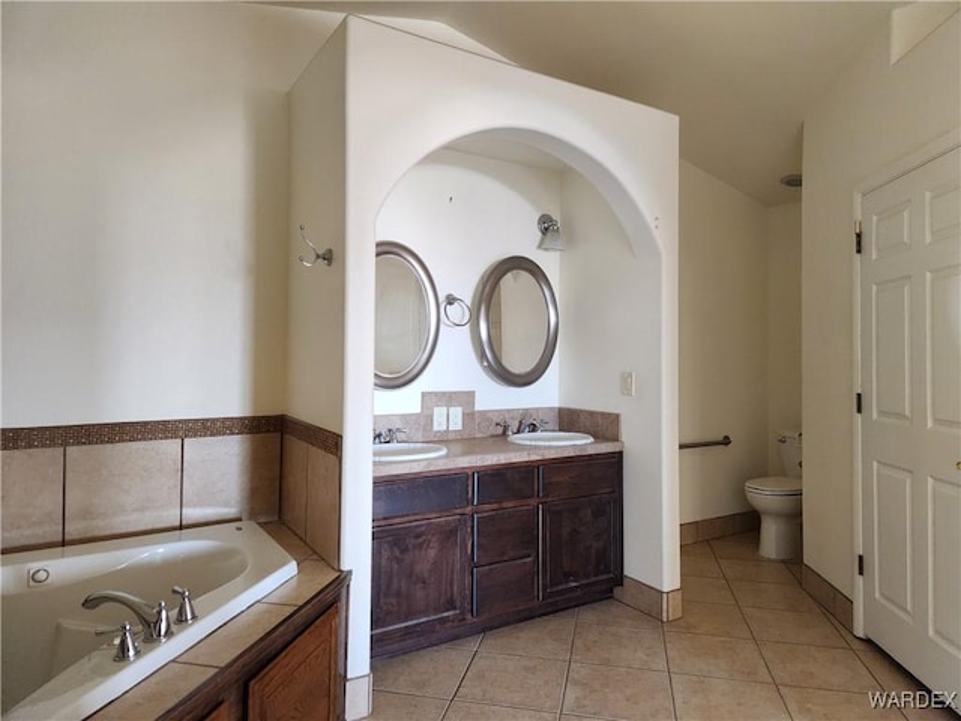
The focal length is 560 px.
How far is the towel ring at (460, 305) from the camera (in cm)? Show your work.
Edges: (454, 294), (454, 327)
True size ≈ 17.3 cm
Apparent size = 327 − 294 = 33 px
Distance from the camera = focal length × true size ÷ apparent size = 560 × 17.3 ÷ 33 = 293.6 cm
